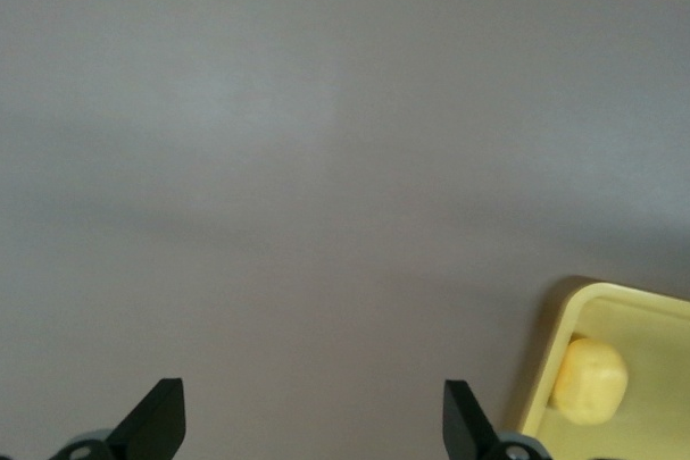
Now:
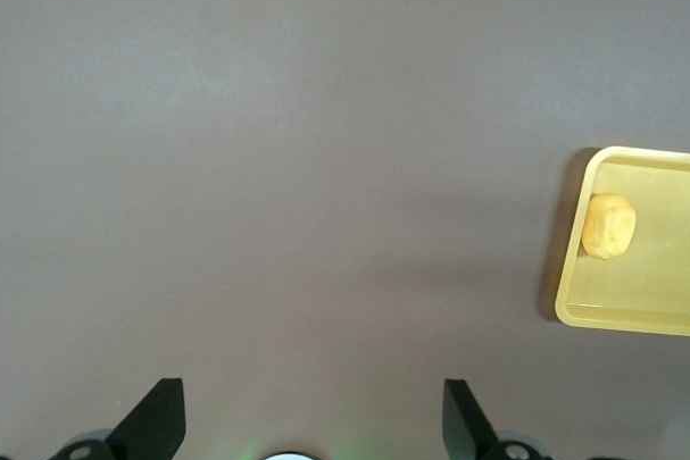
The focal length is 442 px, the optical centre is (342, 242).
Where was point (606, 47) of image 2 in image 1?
[611, 153]
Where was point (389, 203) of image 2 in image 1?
[316, 305]
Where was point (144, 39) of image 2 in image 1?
[62, 81]
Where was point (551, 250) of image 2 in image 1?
[515, 394]
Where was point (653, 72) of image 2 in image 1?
[672, 193]
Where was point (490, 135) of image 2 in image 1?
[448, 243]
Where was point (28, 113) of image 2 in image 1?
out of view
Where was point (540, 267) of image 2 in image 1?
[498, 412]
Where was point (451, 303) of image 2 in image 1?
[381, 435]
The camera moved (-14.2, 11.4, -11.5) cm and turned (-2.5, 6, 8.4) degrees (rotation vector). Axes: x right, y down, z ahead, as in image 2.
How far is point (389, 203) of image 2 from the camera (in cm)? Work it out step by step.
Same point in image 1: (316, 305)
Lens distortion: small
With the camera's turn undone = (316, 305) rotated by (2.5, -6, -8.4) degrees = (278, 293)
Disparity in x = 278 - 389 = -111 px
Pixels from centre = 278 - 342 = -64 px
Depth = (focal length * move right - pixels from centre * move ahead) / disparity = (442 * (-14.2) - (-64) * (-11.5)) / (-111) = (-6276.4 - 736) / (-111) = -7012.4 / (-111) = 63.2 cm
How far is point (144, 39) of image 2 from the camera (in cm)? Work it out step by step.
Same point in image 1: (62, 81)
Lens distortion: small
With the camera's turn undone = (62, 81) rotated by (2.5, -6, -8.4) degrees = (-38, 96)
Disparity in x = -38 - 144 = -182 px
Pixels from centre = -38 - 342 = -380 px
Depth = (focal length * move right - pixels from centre * move ahead) / disparity = (442 * (-14.2) - (-380) * (-11.5)) / (-182) = (-6276.4 - 4370) / (-182) = -10646.4 / (-182) = 58.5 cm
